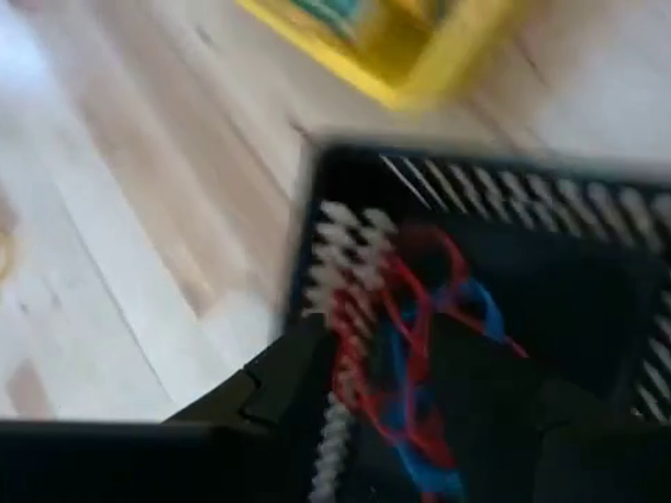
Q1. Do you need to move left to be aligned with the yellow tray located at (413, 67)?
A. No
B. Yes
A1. A.

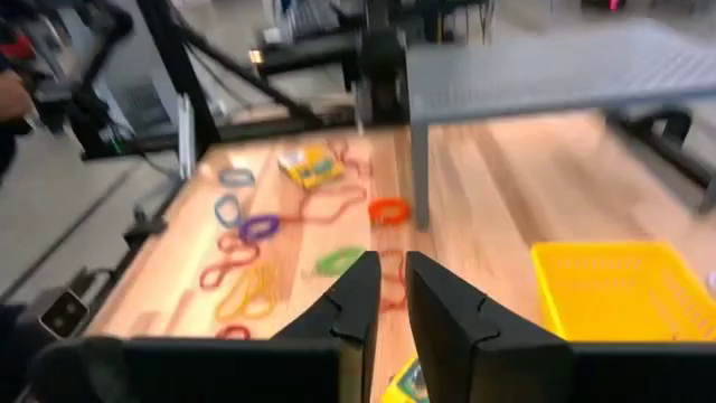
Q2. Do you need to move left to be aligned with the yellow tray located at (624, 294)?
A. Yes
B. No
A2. B.

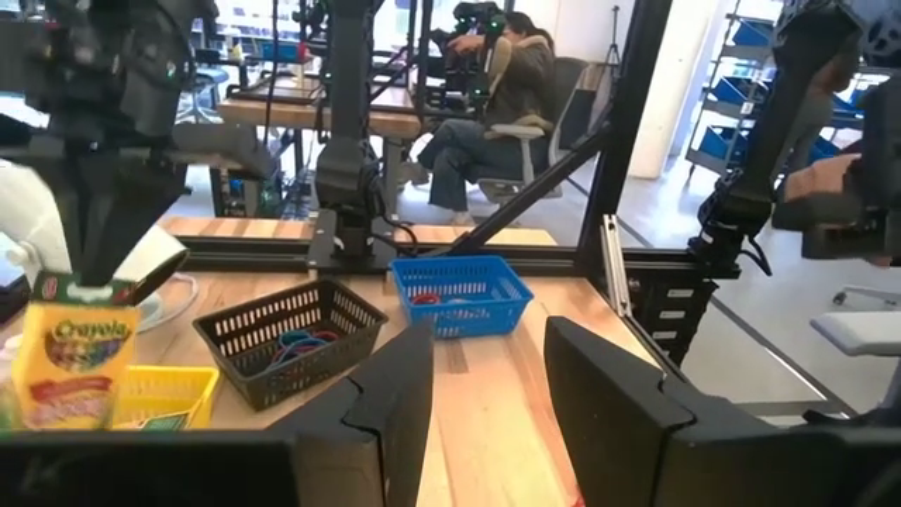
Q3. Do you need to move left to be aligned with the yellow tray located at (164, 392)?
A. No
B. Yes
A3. B.

